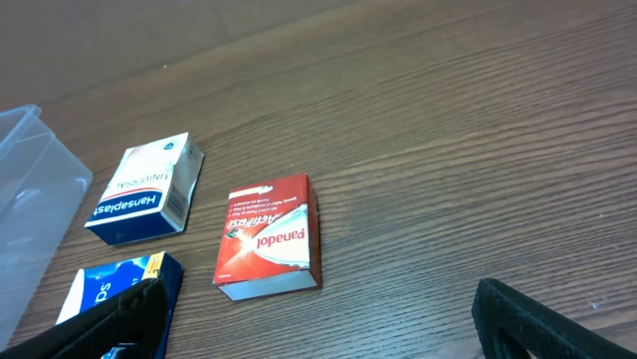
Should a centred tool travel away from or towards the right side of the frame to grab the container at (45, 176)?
away from
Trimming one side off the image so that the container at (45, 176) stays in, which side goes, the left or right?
right
